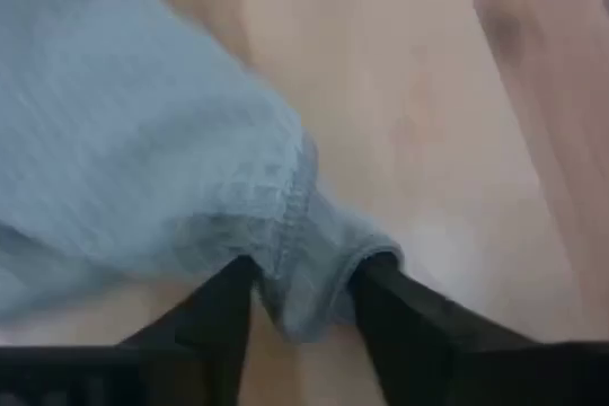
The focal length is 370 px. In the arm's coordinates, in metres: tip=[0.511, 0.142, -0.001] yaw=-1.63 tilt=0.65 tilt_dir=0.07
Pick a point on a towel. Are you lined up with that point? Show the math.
Towel: pixel (111, 157)
Spot straight below the gripper: (300, 266)
Error right in the picture ~ -0.060 m
Error up in the picture ~ 0.035 m
Picture right, in the arm's axes = (cos(yaw), sin(yaw)) = (cos(-1.63), sin(-1.63)) = (-0.059, -0.998)
Picture up, in the arm's axes = (-sin(yaw), cos(yaw)) = (0.998, -0.059)
Move = error right * picture right + error up * picture up = -0.060 * (-0.059, -0.998) + 0.035 * (0.998, -0.059) = (0.038, 0.058) m
Goal = tip + move = (0.511, 0.142) + (0.038, 0.058) = (0.549, 0.200) m
Length of the move = sqrt(0.038**2 + 0.058**2) = 0.069 m
Lined up (within 0.02 m)? 0.069 >= 0.02, so no
